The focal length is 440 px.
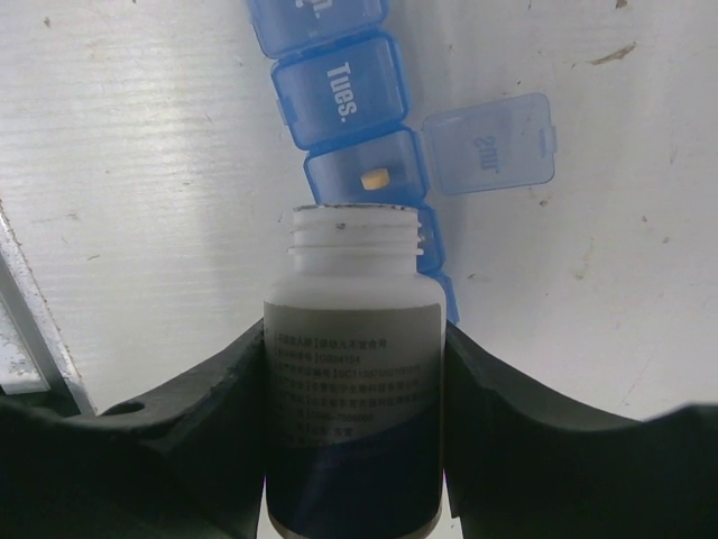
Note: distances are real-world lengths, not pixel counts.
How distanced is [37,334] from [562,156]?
0.236 meters

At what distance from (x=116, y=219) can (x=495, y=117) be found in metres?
0.144

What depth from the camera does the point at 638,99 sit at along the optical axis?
6.44 inches

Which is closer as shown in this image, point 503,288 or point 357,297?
point 357,297

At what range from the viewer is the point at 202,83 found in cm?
15.0

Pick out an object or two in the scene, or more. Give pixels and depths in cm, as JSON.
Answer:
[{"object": "blue organiser strip", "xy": [336, 90], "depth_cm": 13.3}, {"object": "uncapped white bottle", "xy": [353, 382], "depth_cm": 10.0}]

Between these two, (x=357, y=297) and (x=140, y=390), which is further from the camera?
(x=140, y=390)

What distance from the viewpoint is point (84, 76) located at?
0.480 feet

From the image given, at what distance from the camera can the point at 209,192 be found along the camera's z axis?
168 millimetres

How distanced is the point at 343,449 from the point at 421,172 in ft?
0.304

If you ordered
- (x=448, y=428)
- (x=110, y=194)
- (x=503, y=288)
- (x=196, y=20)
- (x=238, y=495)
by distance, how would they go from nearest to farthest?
(x=238, y=495) → (x=448, y=428) → (x=196, y=20) → (x=110, y=194) → (x=503, y=288)

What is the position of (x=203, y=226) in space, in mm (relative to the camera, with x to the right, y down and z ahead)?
(-63, -18, 174)

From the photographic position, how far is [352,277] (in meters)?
0.105

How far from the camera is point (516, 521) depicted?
72mm

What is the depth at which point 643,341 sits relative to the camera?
0.217 m

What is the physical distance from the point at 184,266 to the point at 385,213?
0.358 ft

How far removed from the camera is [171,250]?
0.177m

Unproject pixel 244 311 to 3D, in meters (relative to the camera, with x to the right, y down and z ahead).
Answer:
(-0.052, 0.017, 0.193)
